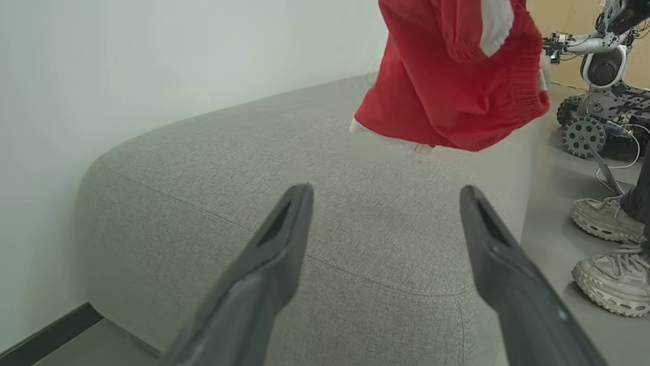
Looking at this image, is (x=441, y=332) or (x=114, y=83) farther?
(x=114, y=83)

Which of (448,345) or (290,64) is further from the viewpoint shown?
(290,64)

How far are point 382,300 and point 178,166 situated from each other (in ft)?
0.93

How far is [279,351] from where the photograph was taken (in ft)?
1.24

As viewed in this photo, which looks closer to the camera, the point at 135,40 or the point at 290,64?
the point at 135,40

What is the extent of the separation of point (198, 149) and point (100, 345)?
36.9 cm

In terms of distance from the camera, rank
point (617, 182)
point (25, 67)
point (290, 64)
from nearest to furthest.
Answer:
point (25, 67) → point (290, 64) → point (617, 182)

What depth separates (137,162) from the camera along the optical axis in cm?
47.3

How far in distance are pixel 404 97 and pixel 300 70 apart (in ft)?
2.08

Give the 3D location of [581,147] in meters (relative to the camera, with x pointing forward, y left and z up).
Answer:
(1.389, -1.072, 0.151)

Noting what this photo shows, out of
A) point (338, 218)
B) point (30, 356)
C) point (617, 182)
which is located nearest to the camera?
point (338, 218)

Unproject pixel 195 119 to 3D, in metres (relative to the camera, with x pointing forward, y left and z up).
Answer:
(0.586, 0.191, 0.096)

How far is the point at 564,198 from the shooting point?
43.57 inches

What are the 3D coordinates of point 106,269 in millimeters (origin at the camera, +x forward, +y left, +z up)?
(492, 269, -108)

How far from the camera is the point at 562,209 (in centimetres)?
105.2

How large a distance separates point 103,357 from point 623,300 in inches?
37.88

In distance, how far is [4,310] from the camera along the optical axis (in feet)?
1.79

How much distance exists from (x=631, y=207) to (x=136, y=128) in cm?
111.7

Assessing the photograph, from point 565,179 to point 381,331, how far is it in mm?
1237

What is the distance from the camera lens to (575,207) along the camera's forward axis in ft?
3.33

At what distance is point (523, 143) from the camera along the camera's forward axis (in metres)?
0.68

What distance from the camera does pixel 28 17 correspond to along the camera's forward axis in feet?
1.48

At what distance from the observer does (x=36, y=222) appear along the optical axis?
544mm
